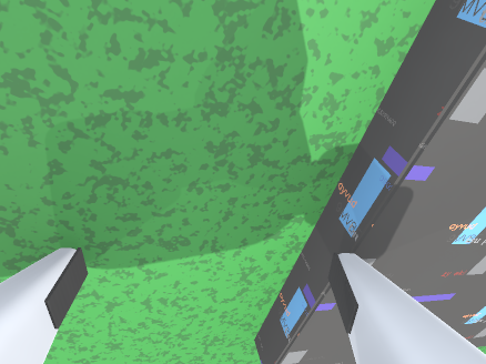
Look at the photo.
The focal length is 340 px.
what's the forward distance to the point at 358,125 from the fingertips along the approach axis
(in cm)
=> 1.4cm
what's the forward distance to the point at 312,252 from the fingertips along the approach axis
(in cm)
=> 1.6cm
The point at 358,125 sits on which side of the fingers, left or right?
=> right
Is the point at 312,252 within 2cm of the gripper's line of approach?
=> no
